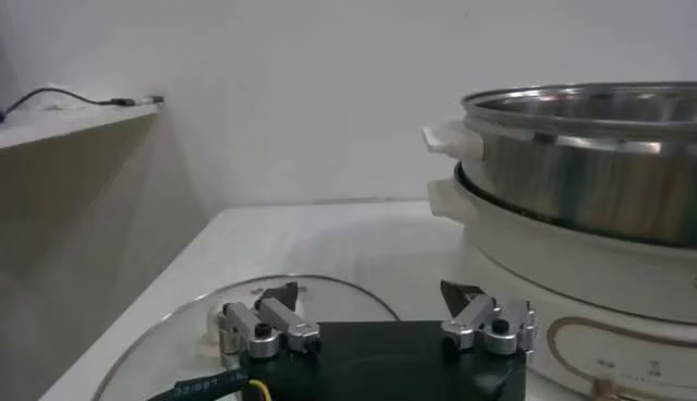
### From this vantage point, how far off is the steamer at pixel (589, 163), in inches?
8.6 inches from the camera.

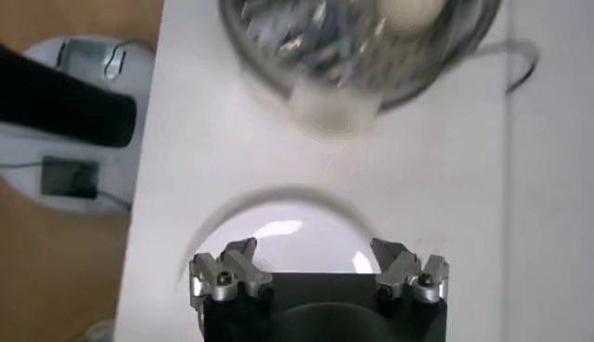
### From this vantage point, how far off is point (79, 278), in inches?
46.8 inches from the camera.

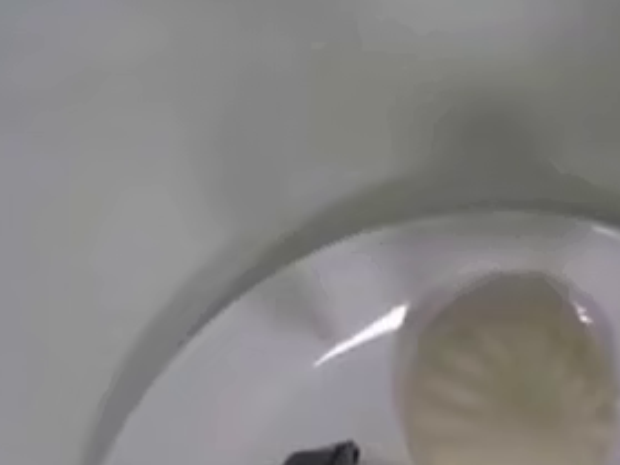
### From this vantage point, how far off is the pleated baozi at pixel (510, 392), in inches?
9.8 inches from the camera.

